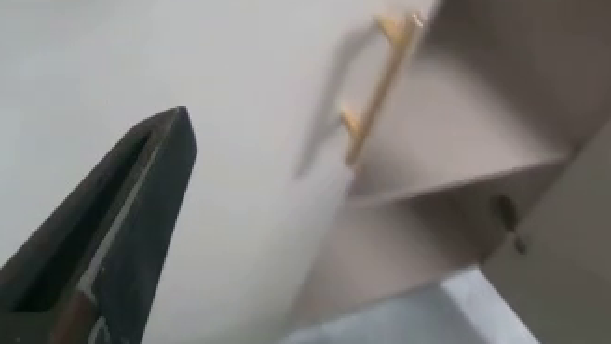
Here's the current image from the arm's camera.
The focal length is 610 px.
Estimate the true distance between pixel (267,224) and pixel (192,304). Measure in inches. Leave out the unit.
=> 5.6
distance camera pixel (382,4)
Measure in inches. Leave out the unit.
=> 14.2
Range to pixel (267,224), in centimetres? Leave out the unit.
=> 54.0
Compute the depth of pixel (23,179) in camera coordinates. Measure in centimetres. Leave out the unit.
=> 36.1
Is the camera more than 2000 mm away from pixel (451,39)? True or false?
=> false
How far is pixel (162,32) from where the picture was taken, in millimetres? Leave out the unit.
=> 311
